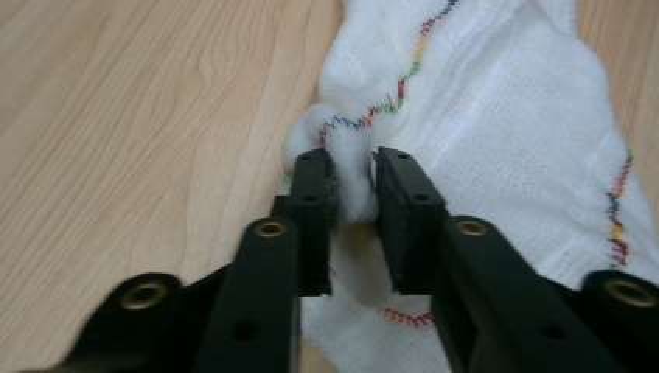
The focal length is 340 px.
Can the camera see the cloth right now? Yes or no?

Yes.

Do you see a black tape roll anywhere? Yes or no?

No.

